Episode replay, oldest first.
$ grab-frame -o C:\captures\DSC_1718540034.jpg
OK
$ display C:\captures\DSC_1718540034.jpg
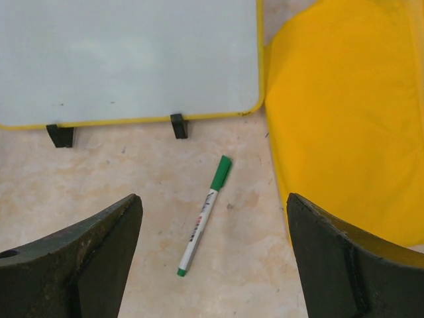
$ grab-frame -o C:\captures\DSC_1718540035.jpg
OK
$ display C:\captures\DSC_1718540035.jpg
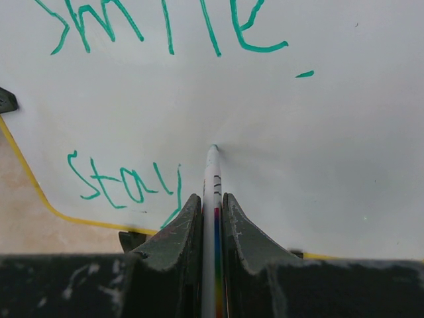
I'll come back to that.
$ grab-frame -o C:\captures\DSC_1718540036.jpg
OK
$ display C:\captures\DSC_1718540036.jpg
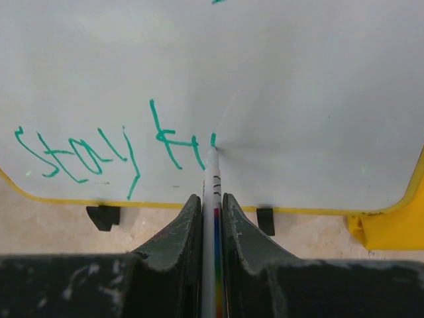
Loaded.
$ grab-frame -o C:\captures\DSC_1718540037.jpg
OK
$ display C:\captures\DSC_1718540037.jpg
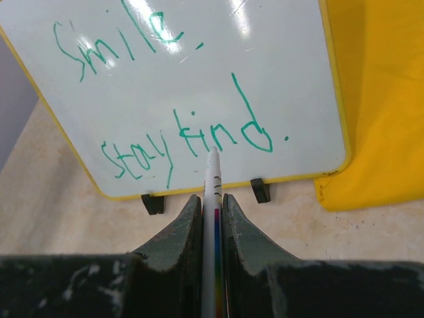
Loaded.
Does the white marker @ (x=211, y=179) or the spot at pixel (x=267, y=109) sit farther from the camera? The spot at pixel (x=267, y=109).
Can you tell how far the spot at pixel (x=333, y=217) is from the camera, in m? 0.299 m.
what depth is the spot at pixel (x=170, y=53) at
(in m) 0.285 m.
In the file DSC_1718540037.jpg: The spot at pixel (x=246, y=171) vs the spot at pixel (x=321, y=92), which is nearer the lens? The spot at pixel (x=321, y=92).
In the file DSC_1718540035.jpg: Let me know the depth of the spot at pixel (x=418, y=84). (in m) 0.150 m.
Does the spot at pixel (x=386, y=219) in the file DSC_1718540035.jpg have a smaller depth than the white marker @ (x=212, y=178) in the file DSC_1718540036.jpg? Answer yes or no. No.
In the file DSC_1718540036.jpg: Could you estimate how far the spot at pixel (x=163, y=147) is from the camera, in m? 0.217 m.
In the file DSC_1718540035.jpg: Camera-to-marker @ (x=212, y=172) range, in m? 0.170 m.
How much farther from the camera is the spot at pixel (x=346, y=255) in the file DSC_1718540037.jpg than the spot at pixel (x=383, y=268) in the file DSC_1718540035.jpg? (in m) 0.247 m.
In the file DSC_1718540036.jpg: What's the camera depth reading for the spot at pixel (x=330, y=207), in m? 0.222 m.
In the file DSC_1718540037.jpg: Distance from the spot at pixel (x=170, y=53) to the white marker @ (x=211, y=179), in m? 0.178 m.
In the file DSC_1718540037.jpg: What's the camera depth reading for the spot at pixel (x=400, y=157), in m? 0.256 m.
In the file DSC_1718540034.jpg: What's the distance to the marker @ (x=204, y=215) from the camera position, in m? 0.321 m.
